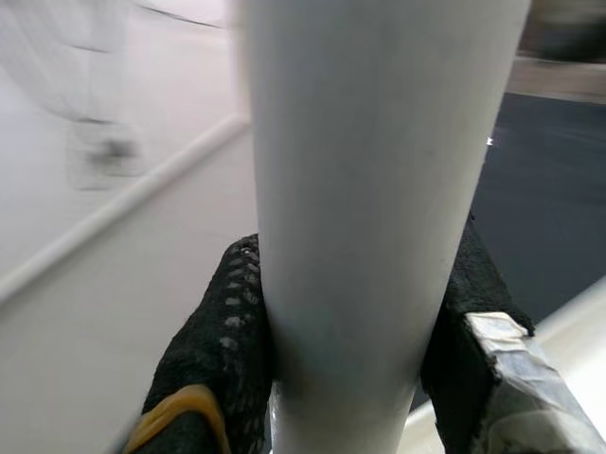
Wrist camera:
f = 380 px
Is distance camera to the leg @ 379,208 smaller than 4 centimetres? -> no
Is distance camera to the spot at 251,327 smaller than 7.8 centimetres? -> yes
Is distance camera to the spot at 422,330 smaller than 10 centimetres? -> yes
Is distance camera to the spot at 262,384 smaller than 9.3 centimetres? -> yes
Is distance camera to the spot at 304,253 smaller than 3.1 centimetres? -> no
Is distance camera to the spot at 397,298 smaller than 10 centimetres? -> yes
